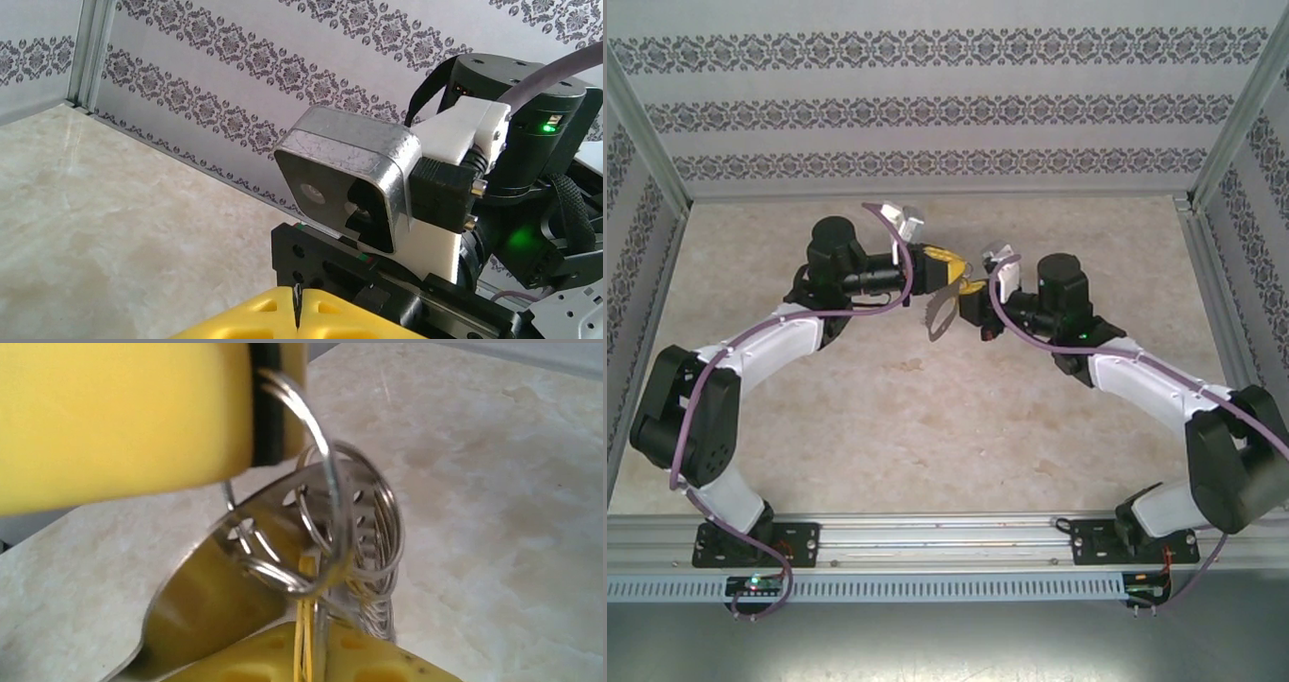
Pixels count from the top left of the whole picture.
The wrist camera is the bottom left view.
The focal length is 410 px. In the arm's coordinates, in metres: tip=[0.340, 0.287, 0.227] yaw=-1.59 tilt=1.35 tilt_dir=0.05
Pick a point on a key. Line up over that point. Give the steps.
Key: at (305, 638)
Going straight down, the gripper lands at: (314, 646)
Error right in the picture ≈ 0.006 m, after correcting for the viewing angle (in raw pixels, the point is left of the landing spot)
Error up in the picture ≈ -0.011 m
Picture right, in the arm's axes = (cos(yaw), sin(yaw)) = (cos(-1.59), sin(-1.59)) = (-0.019, -1.000)
Picture up, in the arm's axes = (-sin(yaw), cos(yaw)) = (1.000, -0.019)
Move = error right × picture right + error up × picture up = 0.006 × (-0.019, -1.000) + (-0.011) × (1.000, -0.019) = (-0.011, -0.006) m
Goal = tip + move = (0.340, 0.287) + (-0.011, -0.006) = (0.329, 0.281) m
Length of the move = √((-0.011)² + (-0.006)²) = 0.013 m
Lined up to begin with (within 0.02 m)? 0.013 < 0.02, so yes
